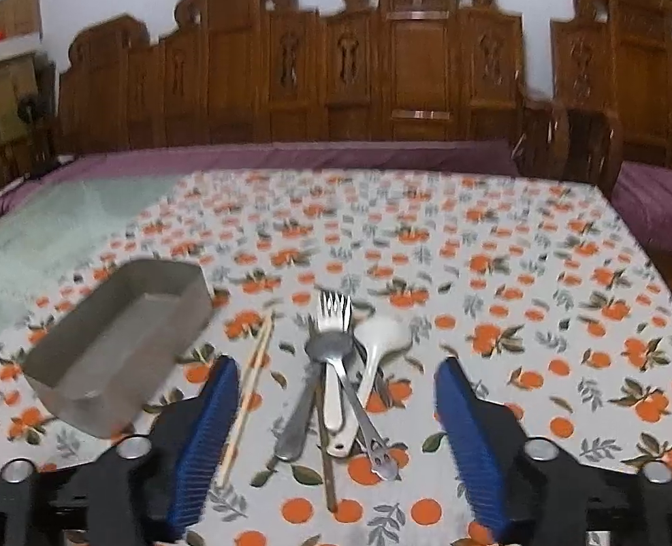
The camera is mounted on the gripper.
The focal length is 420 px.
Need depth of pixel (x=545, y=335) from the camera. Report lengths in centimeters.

38.0 centimeters

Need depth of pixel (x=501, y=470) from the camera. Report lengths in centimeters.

7.2 centimeters

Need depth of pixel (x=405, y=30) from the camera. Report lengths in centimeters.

122.6 centimeters

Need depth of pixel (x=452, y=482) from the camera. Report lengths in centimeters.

26.3 centimeters

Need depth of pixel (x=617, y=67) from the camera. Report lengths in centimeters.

105.2 centimeters

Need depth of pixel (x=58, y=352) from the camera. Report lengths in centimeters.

35.9 centimeters

